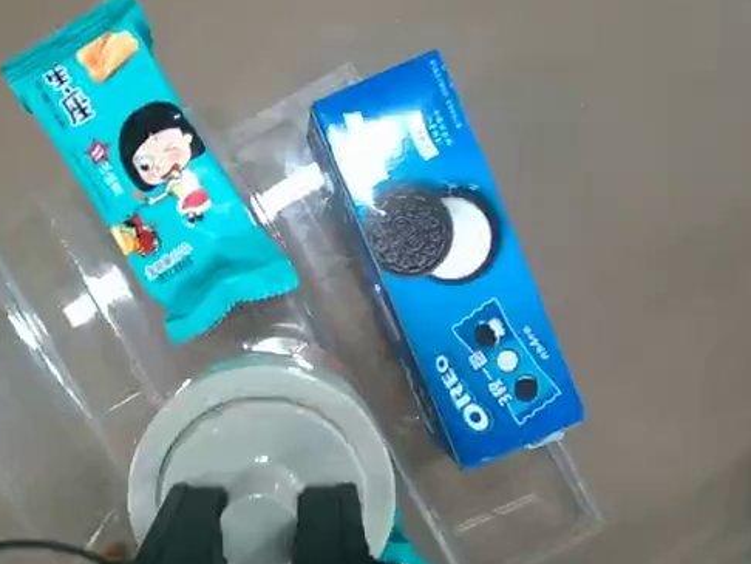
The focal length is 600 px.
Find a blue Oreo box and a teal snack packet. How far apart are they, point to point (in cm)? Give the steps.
Blue Oreo box: pixel (394, 142), depth ≈ 25.5 cm
Teal snack packet: pixel (91, 84), depth ≈ 21.3 cm
Gap in the image plane ≈ 11.5 cm
Depth gap = 25.5 − 21.3 = 4.2 cm
Total distance = √(gap in the image plane² + depth gap²) = √(11.5² + 4.2²) = 12.2 cm
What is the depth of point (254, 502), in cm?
13.5
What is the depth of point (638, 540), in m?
0.357
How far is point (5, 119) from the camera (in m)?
0.332
